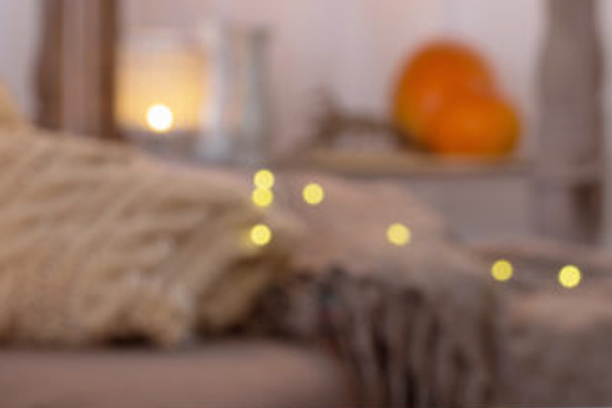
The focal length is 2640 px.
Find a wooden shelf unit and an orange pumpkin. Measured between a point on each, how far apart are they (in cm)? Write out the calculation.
Wooden shelf unit: pixel (559, 55), depth ≈ 273.5 cm
Orange pumpkin: pixel (436, 84), depth ≈ 292.9 cm
Offset in the image plane ≈ 10.7 cm
Depth offset = 292.9 - 273.5 = 19.4 cm
Straight-line distance = √(offset in the image plane² + depth offset²) = √(10.7² + 19.4²) = 22.2 cm
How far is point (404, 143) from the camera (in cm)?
294.6
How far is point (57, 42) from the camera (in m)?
2.72
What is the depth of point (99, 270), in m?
1.89
